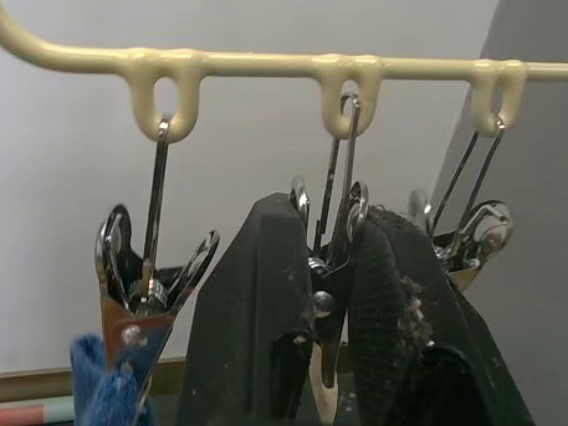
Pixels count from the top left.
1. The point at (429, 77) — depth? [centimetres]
12.0 centimetres
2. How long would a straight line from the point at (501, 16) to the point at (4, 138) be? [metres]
0.674 metres
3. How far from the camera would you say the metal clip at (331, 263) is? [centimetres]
10.3 centimetres
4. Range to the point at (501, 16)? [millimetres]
691 millimetres
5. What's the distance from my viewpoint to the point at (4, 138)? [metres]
0.556 metres
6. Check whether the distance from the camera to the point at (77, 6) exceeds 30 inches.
No
